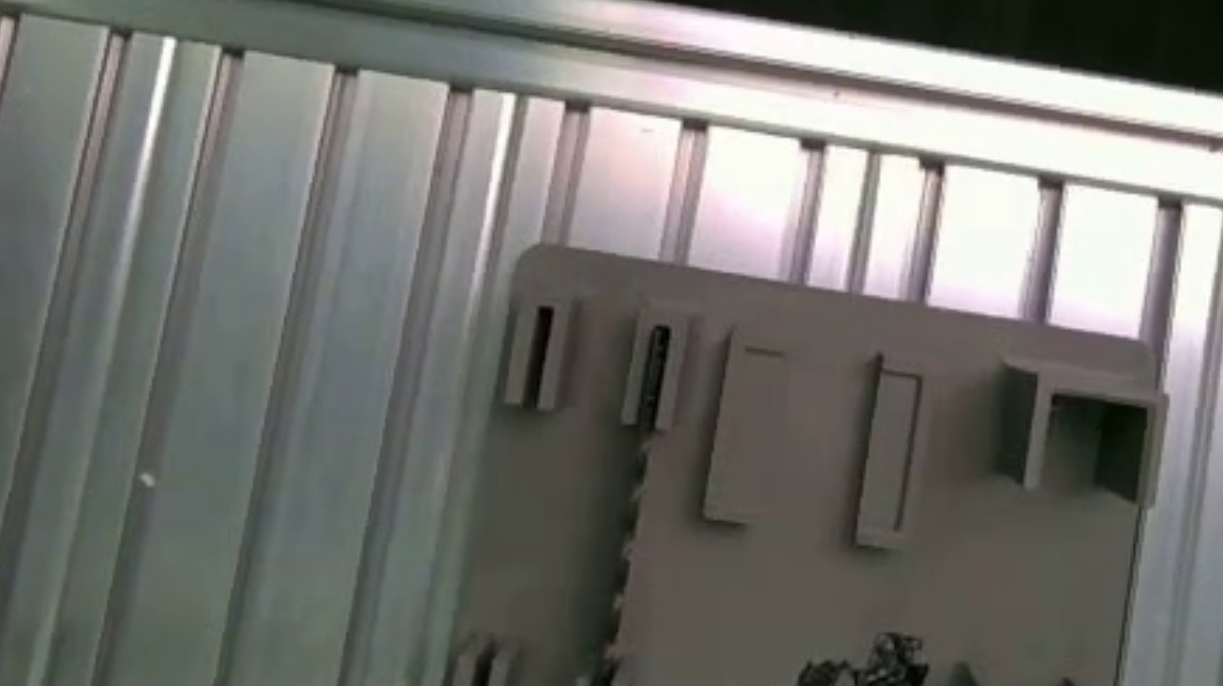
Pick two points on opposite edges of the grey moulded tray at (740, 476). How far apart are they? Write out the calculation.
Real size ~ 20.8 cm
Opposite edges: (471, 538), (1121, 637)
Apparent size = sqrt((1121 - 471)**2 + (637 - 538)**2) = 657 px
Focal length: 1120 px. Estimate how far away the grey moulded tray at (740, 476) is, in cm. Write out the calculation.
Distance from the camera = focal length * real size / apparent size = 1120 * 20.8 / 657 = 35.5 cm
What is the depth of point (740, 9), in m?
1.177
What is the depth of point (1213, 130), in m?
0.367
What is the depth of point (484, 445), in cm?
35.5
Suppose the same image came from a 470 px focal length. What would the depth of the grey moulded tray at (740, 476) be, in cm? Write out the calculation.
Distance from the camera = focal length * real size / apparent size = 470 * 20.8 / 657 = 14.9 cm
